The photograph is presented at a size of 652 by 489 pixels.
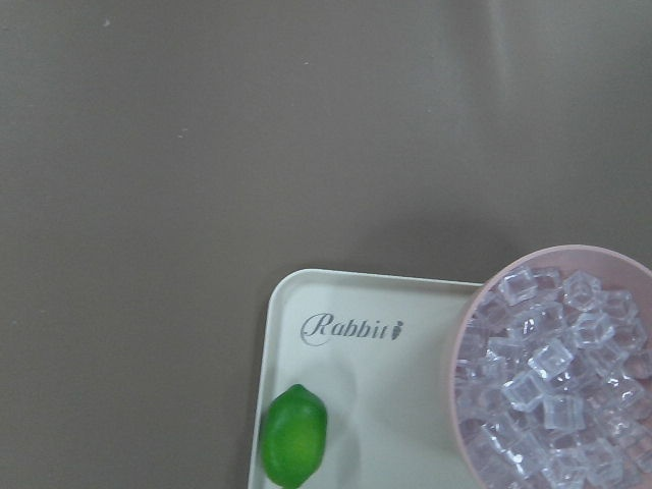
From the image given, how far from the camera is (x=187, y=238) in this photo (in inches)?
15.66

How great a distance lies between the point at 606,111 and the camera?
48.2cm

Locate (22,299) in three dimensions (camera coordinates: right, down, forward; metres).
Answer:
(-0.238, 0.041, 0.371)

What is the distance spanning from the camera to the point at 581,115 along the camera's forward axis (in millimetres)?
477

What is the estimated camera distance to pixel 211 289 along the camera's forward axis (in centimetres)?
39.3

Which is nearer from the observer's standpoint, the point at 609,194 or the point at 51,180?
the point at 51,180

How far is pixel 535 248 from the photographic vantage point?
0.444 m

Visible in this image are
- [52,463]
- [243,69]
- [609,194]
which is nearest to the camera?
[52,463]

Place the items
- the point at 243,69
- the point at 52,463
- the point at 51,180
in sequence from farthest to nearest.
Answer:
the point at 243,69
the point at 51,180
the point at 52,463

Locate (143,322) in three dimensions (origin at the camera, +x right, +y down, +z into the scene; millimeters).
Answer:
(-147, 60, 381)

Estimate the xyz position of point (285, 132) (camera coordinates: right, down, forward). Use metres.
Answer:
(-0.037, -0.103, 0.428)

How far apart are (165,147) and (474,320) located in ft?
0.964

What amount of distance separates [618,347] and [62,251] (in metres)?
0.448

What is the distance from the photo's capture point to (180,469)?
0.366 m

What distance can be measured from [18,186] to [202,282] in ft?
0.549

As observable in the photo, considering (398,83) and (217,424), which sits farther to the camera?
(398,83)

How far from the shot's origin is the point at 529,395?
1.170ft

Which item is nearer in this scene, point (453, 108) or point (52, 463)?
point (52, 463)

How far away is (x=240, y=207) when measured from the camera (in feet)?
1.343

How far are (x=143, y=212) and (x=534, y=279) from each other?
12.63 inches

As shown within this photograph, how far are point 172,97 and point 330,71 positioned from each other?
0.146 m

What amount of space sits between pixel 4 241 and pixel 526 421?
42.7 cm

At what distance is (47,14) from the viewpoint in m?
0.414
